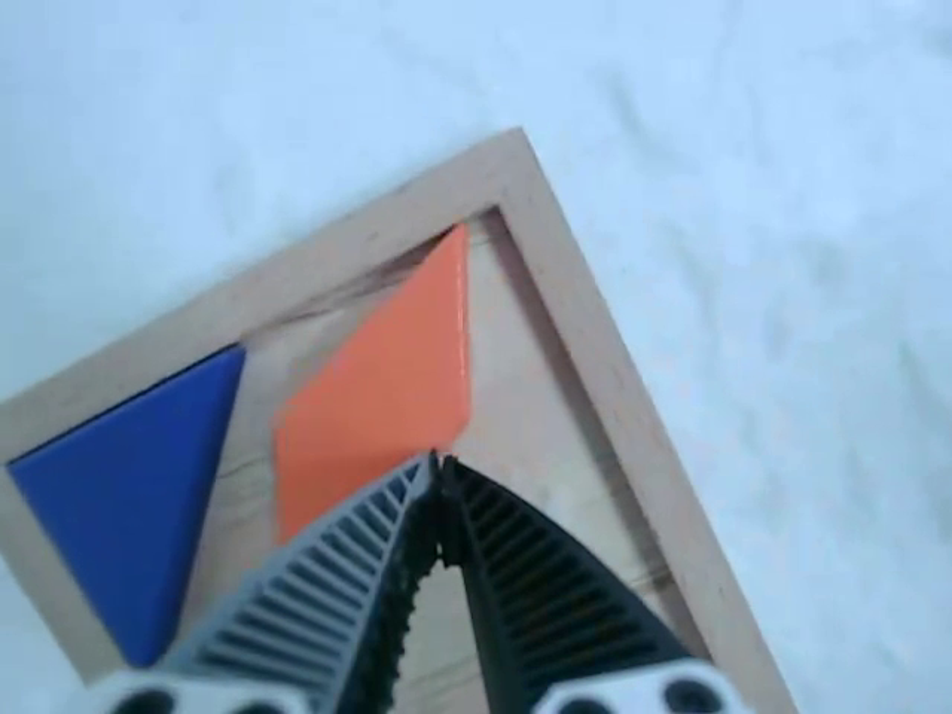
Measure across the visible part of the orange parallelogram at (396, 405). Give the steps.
Real size: about 2.4 cm
Opposite edges: (338, 350), (440, 446)
Apparent size = sqrt((440 - 338)^2 + (446 - 350)^2) = 140 px
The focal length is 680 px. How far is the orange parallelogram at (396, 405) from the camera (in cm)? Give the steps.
Depth = focal length * real size / apparent size = 680 * 2.4 / 140 = 11.7 cm
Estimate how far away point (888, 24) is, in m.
0.101
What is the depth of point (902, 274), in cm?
11.1
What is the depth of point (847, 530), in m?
0.122
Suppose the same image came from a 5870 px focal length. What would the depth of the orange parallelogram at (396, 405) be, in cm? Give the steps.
Depth = focal length * real size / apparent size = 5870 * 2.4 / 140 = 100.6 cm
